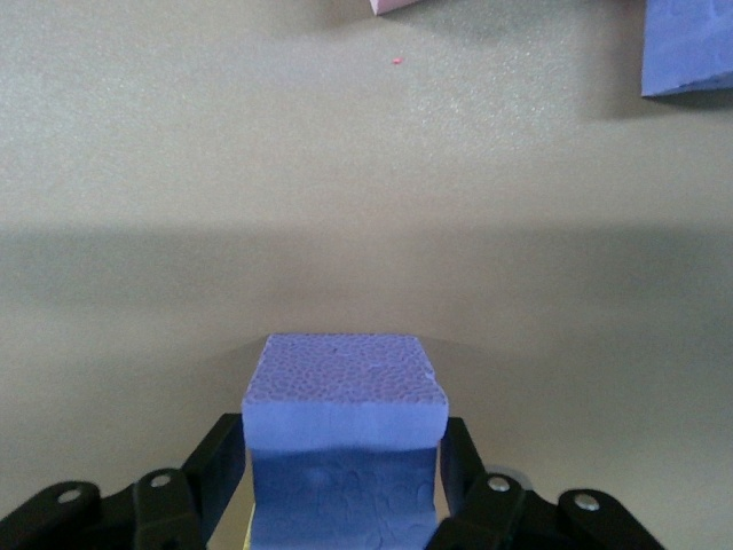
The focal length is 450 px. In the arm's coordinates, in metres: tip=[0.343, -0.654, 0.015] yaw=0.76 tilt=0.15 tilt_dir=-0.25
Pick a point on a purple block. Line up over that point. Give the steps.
Purple block: at (344, 383)
Spot straight below the gripper: (342, 447)
Offset right in the image ≈ 0.001 m
Offset up in the image ≈ 0.038 m
Image right, in the arm's axes = (cos(yaw), sin(yaw)) = (cos(0.76), sin(0.76)) = (0.725, 0.689)
Image up, in the arm's axes = (-sin(yaw), cos(yaw)) = (-0.689, 0.725)
Move = offset right × image right + offset up × image up = 0.001 × (0.725, 0.689) + 0.038 × (-0.689, 0.725) = (-0.025, 0.028) m
New position = tip + move = (0.343, -0.654) + (-0.025, 0.028) = (0.318, -0.626) m
Distance to move = √((-0.025)² + 0.028²) = 0.038 m
Lined up already (within 0.02 m)? 0.038 ≥ 0.02, so no
